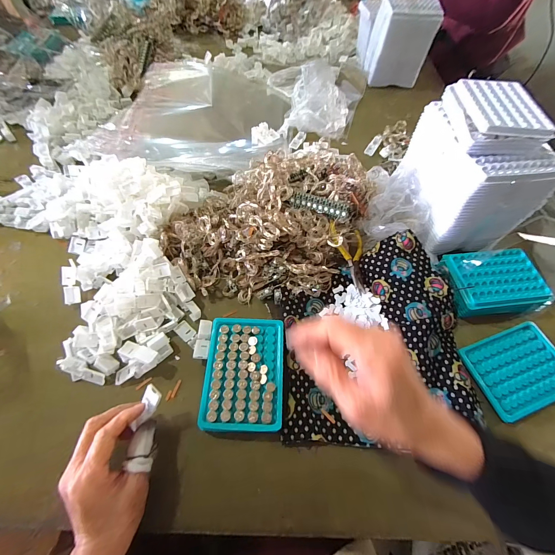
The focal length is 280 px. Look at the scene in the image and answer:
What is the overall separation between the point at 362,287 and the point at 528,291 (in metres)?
0.238

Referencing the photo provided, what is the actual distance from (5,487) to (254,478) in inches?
10.90

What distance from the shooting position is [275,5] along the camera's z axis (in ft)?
2.631

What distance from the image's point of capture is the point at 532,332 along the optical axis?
40.6cm

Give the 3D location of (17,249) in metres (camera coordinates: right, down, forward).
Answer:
(-0.431, -0.046, 0.459)

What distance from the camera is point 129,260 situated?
1.326 feet

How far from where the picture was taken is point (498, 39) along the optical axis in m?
0.962

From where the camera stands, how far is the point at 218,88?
26.14 inches

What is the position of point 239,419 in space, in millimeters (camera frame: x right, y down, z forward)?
(-44, 164, 320)

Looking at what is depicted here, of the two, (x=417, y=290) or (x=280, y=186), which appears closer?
(x=417, y=290)

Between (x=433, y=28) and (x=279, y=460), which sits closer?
(x=279, y=460)

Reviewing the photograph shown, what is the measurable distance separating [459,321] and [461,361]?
68 mm

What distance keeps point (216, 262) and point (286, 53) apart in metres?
0.733

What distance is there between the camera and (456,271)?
16.57 inches

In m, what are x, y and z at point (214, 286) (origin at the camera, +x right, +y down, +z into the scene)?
(-0.099, 0.015, 0.434)

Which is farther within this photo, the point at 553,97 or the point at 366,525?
the point at 553,97

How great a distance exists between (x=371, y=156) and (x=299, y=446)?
0.573 meters

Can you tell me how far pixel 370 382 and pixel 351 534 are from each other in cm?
23.3

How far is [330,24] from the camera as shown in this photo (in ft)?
2.694

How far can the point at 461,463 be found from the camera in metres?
0.199

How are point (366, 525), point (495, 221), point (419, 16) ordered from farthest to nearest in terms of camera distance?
point (419, 16)
point (495, 221)
point (366, 525)

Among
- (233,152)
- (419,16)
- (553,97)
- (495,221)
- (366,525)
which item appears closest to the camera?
(366,525)

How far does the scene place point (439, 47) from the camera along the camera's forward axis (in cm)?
105.3
